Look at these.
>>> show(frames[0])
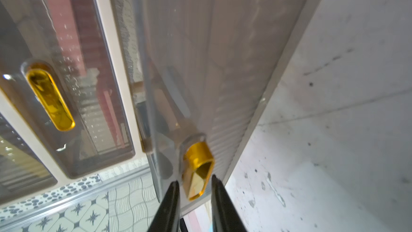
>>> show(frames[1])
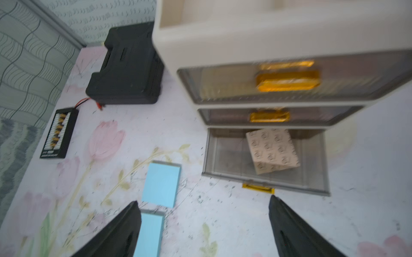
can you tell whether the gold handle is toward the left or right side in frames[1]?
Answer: Right
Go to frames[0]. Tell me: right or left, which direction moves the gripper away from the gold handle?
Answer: Right
